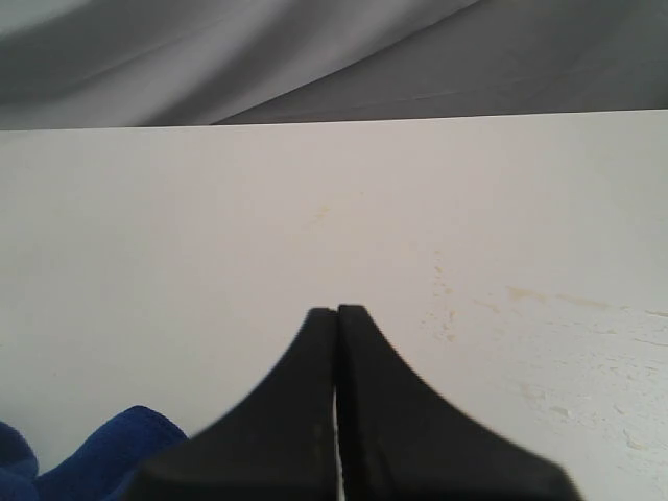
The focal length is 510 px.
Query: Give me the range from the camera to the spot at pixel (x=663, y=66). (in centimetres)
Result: 111.0 centimetres
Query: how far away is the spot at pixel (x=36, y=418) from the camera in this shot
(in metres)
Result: 0.322 metres
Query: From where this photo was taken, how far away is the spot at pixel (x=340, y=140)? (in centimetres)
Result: 63.6 centimetres
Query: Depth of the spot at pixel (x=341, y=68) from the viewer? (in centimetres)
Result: 113.0 centimetres
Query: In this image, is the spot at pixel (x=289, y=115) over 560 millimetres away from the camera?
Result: Yes
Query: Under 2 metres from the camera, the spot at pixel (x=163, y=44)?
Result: Yes
